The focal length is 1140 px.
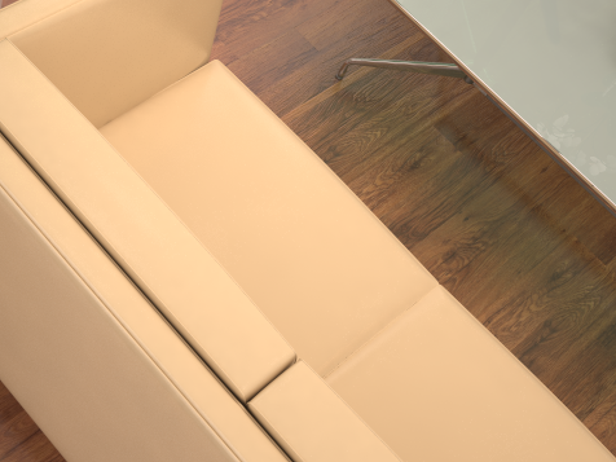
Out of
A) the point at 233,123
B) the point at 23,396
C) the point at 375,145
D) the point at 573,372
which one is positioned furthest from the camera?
the point at 375,145

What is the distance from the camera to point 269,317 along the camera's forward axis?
7.93 ft

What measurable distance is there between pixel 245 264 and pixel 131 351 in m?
0.62

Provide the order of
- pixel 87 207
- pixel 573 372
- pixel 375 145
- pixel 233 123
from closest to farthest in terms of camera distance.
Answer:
pixel 87 207 < pixel 233 123 < pixel 573 372 < pixel 375 145

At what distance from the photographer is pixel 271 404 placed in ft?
6.06

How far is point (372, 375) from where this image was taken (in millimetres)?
2422

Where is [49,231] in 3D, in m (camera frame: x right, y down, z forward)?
(-0.44, 0.00, 1.91)

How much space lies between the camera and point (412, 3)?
2.84m

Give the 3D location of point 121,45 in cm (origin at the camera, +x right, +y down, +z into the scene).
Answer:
(-40, -39, 240)

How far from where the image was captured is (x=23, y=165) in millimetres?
1968

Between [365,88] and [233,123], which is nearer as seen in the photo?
[233,123]

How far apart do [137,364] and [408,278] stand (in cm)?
87

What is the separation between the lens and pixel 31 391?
2.29 metres

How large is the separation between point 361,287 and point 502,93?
2.01 ft

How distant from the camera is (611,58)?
2952 millimetres

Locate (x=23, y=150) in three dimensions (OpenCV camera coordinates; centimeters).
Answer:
(-50, -14, 197)

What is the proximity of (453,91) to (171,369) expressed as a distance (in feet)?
6.30

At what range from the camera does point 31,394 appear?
2.30 m

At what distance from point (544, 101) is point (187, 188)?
90cm

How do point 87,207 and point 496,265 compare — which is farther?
point 496,265

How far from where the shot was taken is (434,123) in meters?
3.44

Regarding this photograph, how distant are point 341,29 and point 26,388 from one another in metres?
1.69

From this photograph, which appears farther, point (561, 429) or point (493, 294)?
point (493, 294)
